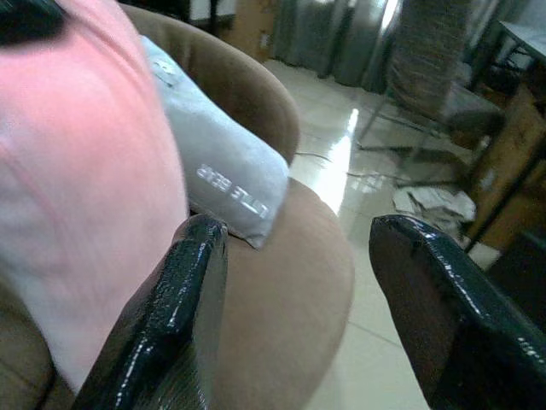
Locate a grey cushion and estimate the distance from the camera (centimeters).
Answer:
[226,175], 58.6 centimeters

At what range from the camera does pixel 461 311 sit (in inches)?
2.42

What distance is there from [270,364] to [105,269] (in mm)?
316

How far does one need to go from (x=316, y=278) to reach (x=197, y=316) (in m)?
0.556

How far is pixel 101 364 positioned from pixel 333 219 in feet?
2.368

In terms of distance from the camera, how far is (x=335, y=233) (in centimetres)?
71.3

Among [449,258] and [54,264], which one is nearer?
[449,258]

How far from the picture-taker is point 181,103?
1.877 feet

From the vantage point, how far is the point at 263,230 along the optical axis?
2.002ft

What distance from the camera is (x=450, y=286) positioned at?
0.215 ft

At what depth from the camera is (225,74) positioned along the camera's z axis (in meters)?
0.733

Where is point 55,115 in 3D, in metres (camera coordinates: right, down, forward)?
(-0.119, -0.047, 0.190)

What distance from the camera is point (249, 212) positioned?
0.601 meters

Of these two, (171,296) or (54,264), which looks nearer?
(171,296)

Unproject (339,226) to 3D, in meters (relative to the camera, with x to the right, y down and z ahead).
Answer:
(0.142, 0.053, 0.749)

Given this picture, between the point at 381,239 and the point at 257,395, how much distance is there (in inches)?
16.55

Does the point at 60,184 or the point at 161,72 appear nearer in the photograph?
the point at 60,184

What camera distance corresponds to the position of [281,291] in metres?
0.558
